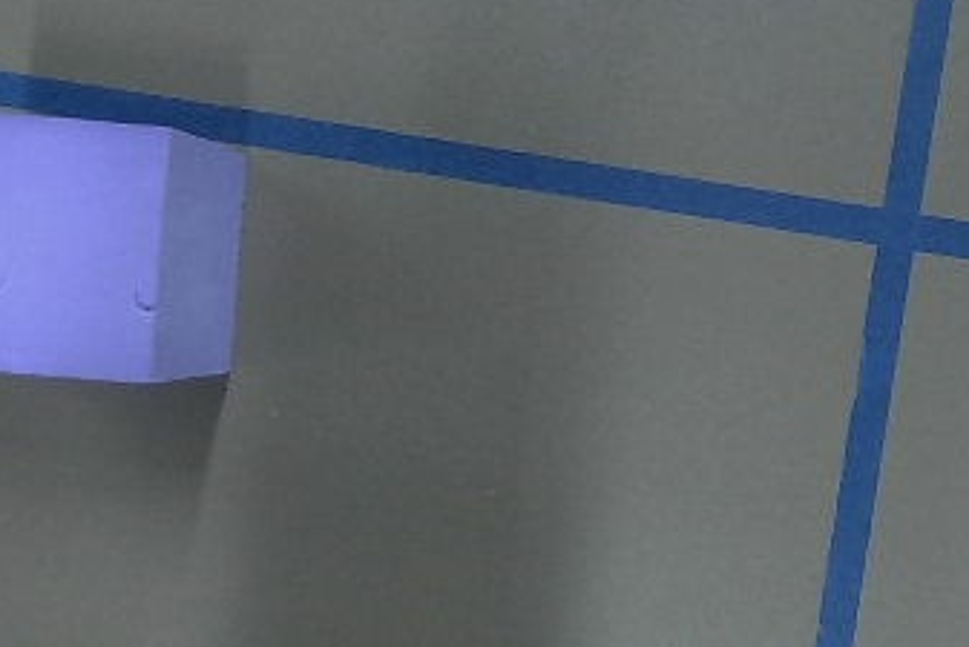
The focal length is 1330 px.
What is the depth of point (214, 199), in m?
0.345
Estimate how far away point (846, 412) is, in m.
0.363
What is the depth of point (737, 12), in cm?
36.7
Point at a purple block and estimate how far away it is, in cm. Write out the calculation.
Position in the image: (73, 248)
Endpoints: (62, 373), (83, 121)
Size in pixels = √((83 − 62)² + (373 − 121)²) = 253 px
True size ≈ 5.9 cm
Distance from the camera = focal length × true size / size in pixels = 1330 × 5.9 / 253 = 31.0 cm
